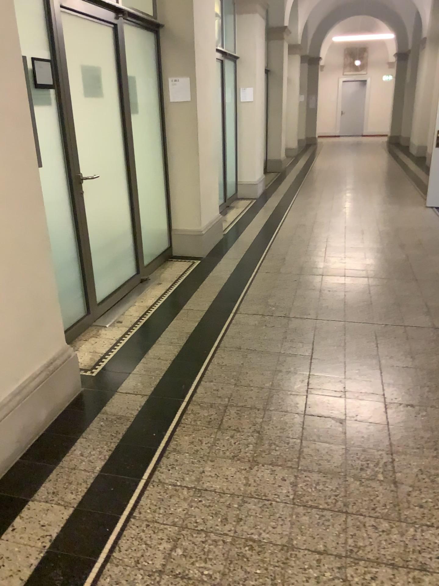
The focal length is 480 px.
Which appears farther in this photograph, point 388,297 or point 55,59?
point 388,297

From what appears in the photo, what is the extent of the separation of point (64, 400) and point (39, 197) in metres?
1.07

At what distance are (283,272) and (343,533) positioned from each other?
117 inches

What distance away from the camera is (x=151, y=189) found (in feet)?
15.3

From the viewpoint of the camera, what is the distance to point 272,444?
226 cm

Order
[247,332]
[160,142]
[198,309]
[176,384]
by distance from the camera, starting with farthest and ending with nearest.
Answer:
[160,142] → [198,309] → [247,332] → [176,384]

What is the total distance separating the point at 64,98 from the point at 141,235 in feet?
5.54

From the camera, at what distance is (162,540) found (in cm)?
176

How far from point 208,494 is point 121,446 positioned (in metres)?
0.51

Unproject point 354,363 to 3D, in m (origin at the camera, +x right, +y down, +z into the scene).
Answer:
(0.82, 0.47, 2.92)

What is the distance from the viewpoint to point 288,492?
6.46 ft

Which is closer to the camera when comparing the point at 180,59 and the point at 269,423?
the point at 269,423

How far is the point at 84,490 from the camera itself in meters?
2.00

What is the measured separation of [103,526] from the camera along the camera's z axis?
5.96 feet

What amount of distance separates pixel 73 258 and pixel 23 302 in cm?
110

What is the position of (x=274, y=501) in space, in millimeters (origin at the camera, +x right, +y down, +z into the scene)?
(222, 852, 1923)

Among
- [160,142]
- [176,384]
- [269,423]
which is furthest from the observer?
[160,142]

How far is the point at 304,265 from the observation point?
15.5 feet

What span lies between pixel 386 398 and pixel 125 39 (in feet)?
10.8

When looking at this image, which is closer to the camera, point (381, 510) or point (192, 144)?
point (381, 510)

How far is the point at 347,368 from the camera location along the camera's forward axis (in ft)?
9.44

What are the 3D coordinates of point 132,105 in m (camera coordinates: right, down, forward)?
(-0.71, -1.50, 4.02)

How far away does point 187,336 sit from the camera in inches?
131
